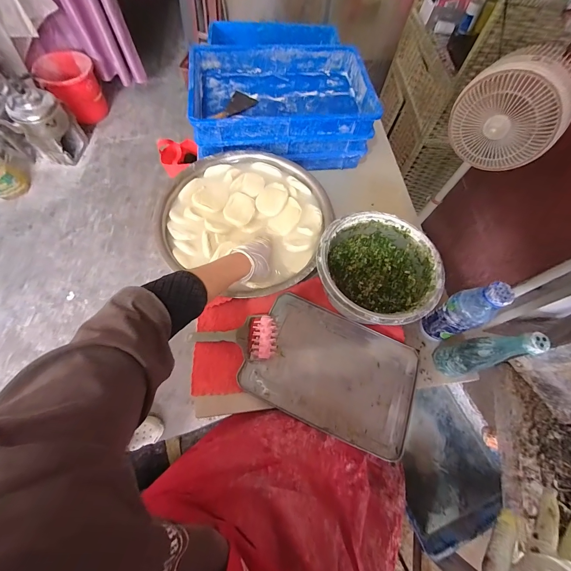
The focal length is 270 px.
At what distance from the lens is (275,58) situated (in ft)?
2.55

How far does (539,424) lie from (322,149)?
74.4 centimetres

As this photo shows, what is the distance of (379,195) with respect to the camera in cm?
87.5

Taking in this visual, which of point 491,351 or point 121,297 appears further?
point 491,351

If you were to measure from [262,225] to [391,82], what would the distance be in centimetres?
129.2

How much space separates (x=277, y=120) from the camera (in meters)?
0.64

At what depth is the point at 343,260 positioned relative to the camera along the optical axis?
2.147ft

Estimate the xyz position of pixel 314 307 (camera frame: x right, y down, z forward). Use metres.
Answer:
(0.068, 0.052, 0.633)

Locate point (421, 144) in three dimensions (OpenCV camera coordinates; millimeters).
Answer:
(561, -584, 1125)

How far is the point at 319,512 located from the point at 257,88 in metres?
1.01

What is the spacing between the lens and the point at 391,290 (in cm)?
60.7

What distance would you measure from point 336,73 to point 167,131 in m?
1.49

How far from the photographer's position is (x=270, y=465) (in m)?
0.45

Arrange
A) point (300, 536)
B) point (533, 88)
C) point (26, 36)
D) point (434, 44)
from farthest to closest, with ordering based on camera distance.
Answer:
point (26, 36) > point (434, 44) > point (533, 88) > point (300, 536)

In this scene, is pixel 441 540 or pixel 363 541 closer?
pixel 363 541

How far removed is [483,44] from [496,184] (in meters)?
0.49

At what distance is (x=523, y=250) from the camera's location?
961 millimetres

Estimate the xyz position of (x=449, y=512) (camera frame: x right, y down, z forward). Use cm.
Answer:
(42.5, 58.9, 70.6)

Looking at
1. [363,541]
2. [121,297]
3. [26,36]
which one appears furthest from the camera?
[26,36]

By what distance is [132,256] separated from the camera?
4.958 feet

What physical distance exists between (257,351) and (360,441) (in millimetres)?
257

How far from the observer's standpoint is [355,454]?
52.2 centimetres

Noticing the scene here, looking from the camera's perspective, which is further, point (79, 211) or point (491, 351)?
point (79, 211)
